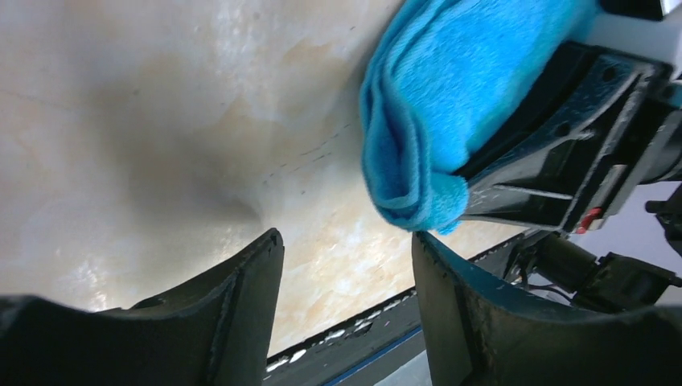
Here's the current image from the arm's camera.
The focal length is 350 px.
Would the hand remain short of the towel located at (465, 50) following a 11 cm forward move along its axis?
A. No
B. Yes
A
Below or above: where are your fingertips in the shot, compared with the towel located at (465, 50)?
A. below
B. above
A
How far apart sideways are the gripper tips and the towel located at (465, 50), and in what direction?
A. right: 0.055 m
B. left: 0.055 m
A
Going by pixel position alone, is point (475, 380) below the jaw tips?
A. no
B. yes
B
